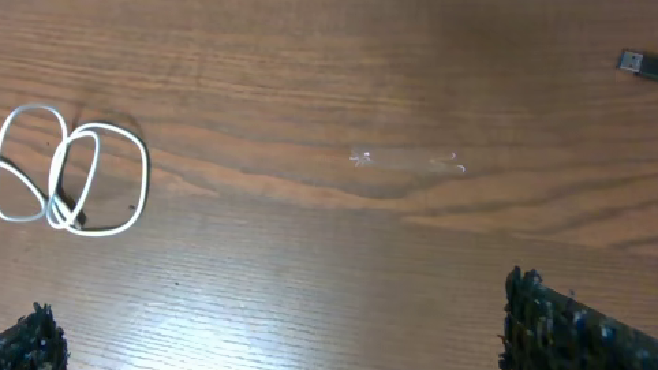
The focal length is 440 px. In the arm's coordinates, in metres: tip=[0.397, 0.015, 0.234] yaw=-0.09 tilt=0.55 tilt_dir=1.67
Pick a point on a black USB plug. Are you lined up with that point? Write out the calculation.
Black USB plug: at (649, 66)
Spot straight below the gripper: (306, 257)
Offset right in the image: about 0.243 m
Offset up in the image: about 0.137 m
Image right, in the arm's axes = (cos(yaw), sin(yaw)) = (cos(-0.09), sin(-0.09)) = (0.996, -0.090)
Image up, in the arm's axes = (-sin(yaw), cos(yaw)) = (0.090, 0.996)
Move = offset right * image right + offset up * image up = 0.243 * (0.996, -0.090) + 0.137 * (0.090, 0.996) = (0.254, 0.115) m
Goal = tip + move = (0.397, 0.015) + (0.254, 0.115) = (0.651, 0.130) m
Length of the move = sqrt(0.254^2 + 0.115^2) = 0.279 m
Lined up (within 0.02 m)? 0.279 >= 0.02, so no
